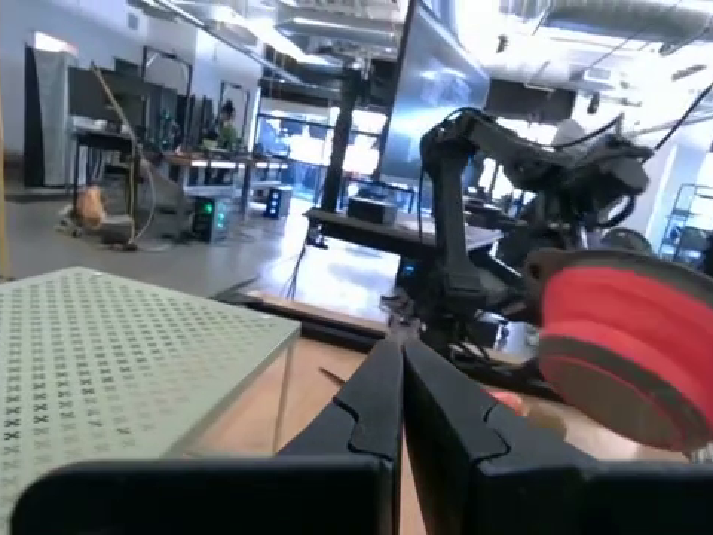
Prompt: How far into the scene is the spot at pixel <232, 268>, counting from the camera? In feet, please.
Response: 14.2

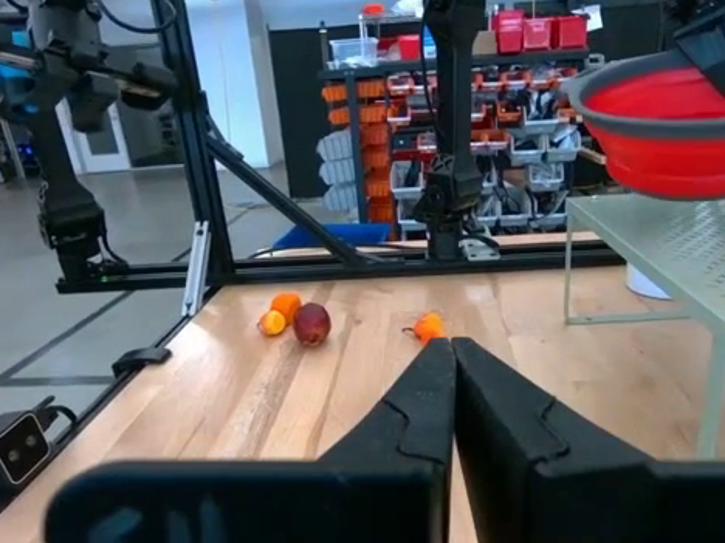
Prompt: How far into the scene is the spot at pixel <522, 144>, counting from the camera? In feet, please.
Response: 7.7

